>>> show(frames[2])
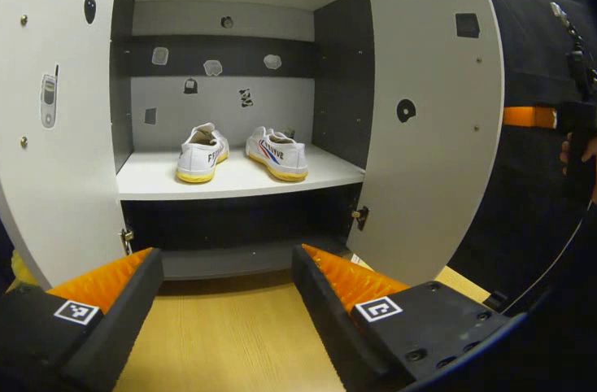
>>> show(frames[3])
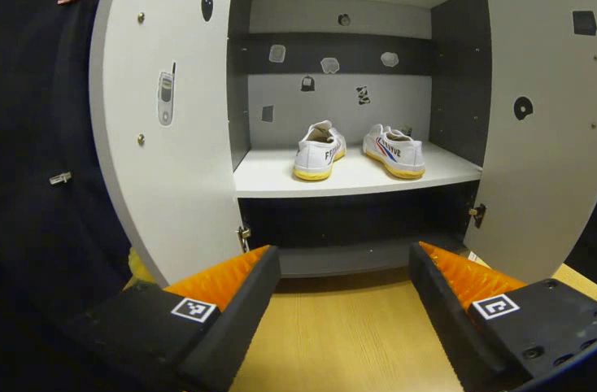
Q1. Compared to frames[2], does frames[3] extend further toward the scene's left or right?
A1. Left

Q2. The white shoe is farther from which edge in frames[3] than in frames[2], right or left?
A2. Left

